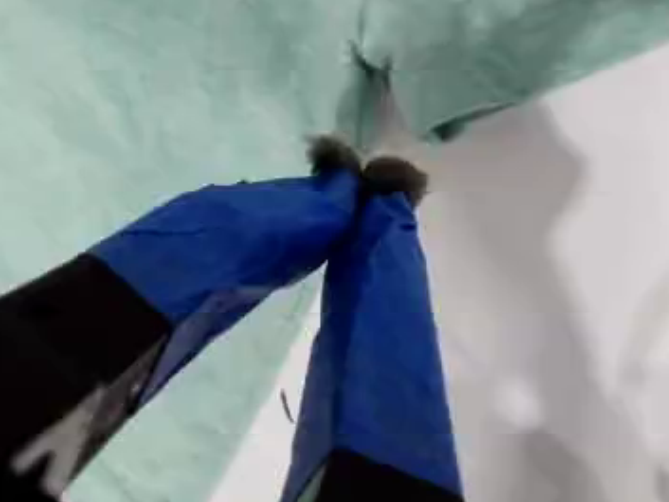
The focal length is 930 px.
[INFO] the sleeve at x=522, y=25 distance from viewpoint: 252 mm
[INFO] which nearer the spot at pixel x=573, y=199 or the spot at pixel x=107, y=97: The spot at pixel x=573, y=199
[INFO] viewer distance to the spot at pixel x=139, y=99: 310 mm
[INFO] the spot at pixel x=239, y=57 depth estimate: 288 mm
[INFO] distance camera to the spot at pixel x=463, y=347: 274 mm
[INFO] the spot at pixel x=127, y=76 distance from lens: 310 mm
